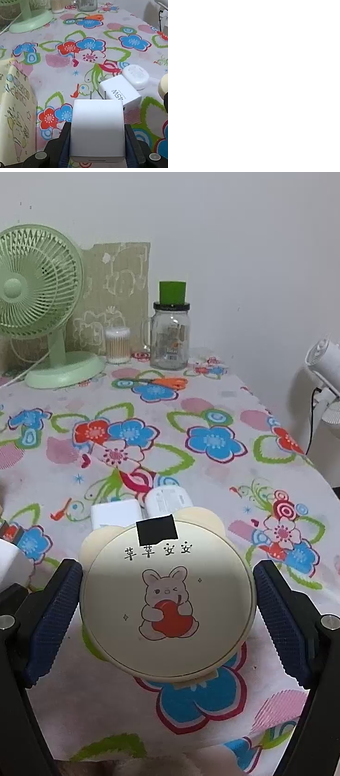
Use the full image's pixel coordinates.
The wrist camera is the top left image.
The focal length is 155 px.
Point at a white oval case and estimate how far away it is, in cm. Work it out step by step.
Location: (136, 76)
Edge pixels: (127, 65), (146, 86)
Span in the image = sqrt((146 - 127)**2 + (86 - 65)**2) = 28 px
Physical span ~ 5.1 cm
Depth = focal length * physical span / span in the image = 155 * 5.1 / 28 = 28.2 cm
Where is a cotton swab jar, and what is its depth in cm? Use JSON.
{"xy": [57, 3], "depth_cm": 51.6}
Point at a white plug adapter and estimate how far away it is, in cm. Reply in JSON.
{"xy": [98, 132], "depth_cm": 10.0}
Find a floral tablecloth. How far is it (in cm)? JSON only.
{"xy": [94, 47], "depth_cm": 36.0}
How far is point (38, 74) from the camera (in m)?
0.30
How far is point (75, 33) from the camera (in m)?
0.41
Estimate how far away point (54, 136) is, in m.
0.21
